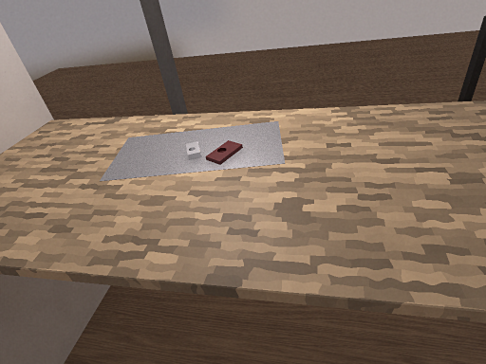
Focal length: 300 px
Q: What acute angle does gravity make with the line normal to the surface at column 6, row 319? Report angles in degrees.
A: Roughly 90°.
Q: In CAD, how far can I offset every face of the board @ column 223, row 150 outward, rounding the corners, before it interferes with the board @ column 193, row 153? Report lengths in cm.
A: Roughly 2.1 cm.
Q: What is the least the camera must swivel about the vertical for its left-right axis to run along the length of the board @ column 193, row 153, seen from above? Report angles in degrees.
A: Roughly 77°.
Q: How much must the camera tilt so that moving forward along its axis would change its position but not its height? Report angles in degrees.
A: Roughly 37°.
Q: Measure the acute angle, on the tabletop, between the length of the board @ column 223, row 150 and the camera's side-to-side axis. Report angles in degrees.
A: Roughly 52°.
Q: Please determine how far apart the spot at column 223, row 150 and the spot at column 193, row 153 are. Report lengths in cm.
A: Roughly 8.2 cm.
